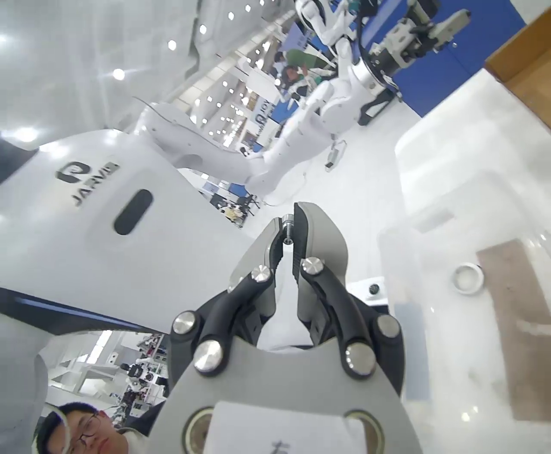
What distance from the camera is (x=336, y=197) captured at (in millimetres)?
2502

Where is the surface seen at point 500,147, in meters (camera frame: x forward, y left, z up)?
(0.348, -0.376, 0.122)

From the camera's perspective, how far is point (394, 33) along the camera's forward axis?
0.35 m

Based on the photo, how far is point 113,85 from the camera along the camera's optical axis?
3309mm

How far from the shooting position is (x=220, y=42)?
15.914 ft

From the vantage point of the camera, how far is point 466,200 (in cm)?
30.1

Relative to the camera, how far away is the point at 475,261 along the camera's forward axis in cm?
31.3

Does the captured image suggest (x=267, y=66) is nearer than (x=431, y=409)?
No

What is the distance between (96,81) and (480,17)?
15.520 feet

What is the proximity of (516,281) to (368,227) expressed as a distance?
63.09 inches

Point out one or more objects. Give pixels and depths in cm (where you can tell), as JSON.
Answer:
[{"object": "white ring", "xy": [467, 277]}, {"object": "small threaded screw", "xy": [288, 223], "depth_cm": 12.4}]

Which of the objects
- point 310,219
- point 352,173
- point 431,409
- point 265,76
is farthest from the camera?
point 265,76

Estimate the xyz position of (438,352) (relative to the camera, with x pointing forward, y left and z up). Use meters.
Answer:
(0.299, -0.228, -0.205)

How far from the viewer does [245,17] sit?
16.197 ft

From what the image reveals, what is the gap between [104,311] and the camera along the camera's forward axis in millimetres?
228

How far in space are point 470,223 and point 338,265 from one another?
37.3cm

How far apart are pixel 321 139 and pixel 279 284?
34.4 centimetres

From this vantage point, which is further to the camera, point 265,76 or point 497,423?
point 265,76
